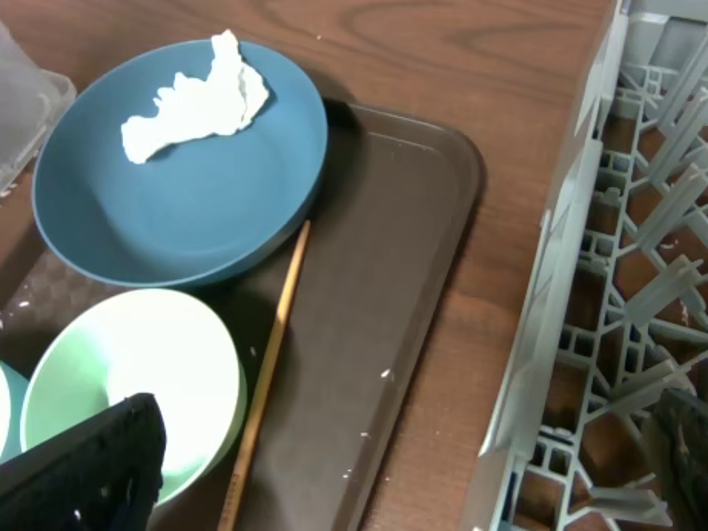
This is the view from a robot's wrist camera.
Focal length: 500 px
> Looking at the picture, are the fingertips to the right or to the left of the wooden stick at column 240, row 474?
right
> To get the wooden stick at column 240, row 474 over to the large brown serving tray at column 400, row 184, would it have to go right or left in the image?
right
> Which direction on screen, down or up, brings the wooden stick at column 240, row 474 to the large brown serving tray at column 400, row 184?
up
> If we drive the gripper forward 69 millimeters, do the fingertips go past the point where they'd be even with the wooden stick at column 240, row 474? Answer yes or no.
no
